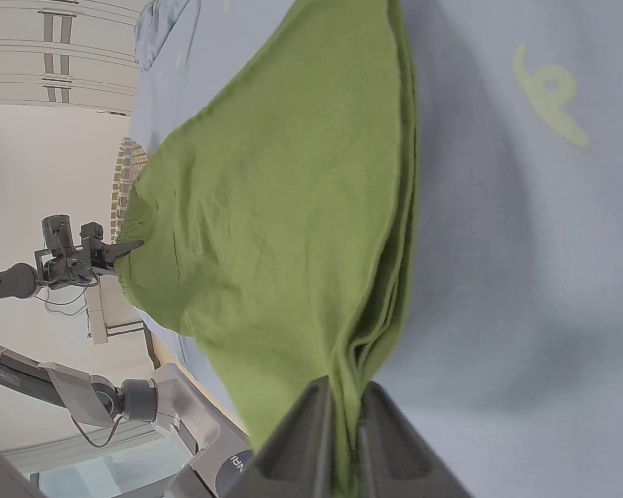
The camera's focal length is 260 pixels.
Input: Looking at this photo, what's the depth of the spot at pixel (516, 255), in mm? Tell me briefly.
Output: From the lens, the spot at pixel (516, 255) is about 84 mm away.
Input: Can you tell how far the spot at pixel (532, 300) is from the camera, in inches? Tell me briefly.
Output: From the lens, the spot at pixel (532, 300) is about 3 in away.
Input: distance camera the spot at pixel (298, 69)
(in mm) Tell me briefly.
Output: The spot at pixel (298, 69) is at a depth of 147 mm.
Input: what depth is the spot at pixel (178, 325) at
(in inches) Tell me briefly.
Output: Measured from the camera, the spot at pixel (178, 325) is 11 in away.
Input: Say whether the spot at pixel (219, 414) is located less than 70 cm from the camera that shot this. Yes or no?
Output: yes
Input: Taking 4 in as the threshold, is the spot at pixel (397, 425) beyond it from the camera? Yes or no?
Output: no
